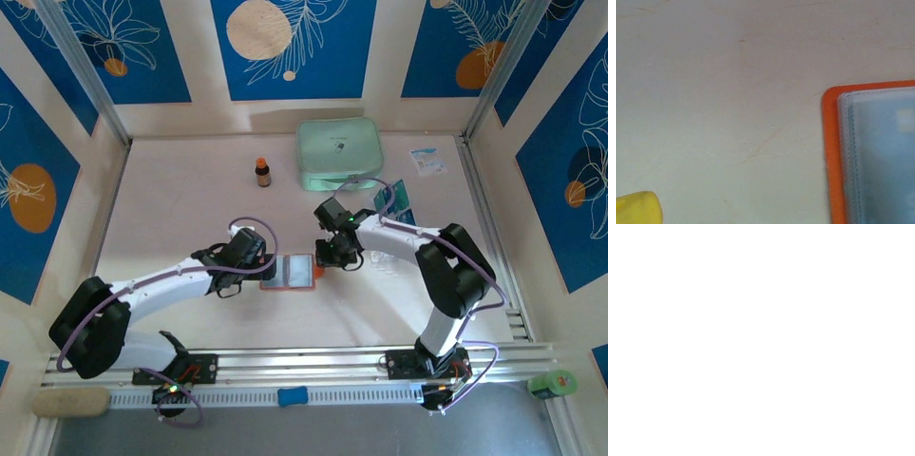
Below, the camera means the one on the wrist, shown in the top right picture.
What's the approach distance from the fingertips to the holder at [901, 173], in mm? The holder at [901, 173] is 42 mm ahead.
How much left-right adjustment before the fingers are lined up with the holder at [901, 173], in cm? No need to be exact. Maybe 5 cm right.
